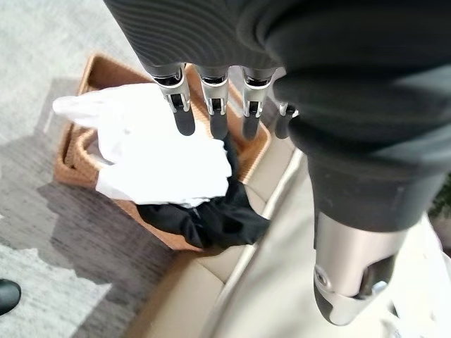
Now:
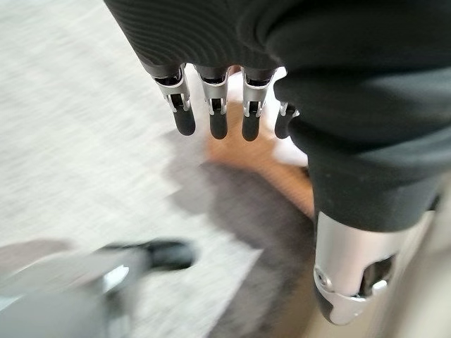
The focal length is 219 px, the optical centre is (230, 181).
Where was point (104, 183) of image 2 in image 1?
out of view
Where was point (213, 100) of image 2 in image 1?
on the gripper
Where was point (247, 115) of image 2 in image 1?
on the gripper
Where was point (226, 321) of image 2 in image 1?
out of view
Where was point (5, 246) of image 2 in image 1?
out of view
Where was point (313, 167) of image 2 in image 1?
on the gripper
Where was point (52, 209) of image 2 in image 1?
out of view
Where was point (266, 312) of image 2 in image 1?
out of view
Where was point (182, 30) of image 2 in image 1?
on the gripper
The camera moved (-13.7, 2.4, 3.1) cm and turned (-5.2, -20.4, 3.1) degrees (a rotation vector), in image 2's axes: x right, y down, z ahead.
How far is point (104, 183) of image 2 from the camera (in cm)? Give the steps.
Match in image 1: out of view, so can't triangulate
Depth ≈ 45.7 cm
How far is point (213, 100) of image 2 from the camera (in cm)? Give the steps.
Match in image 1: it moves with the camera, so can't triangulate
Depth ≈ 16.5 cm
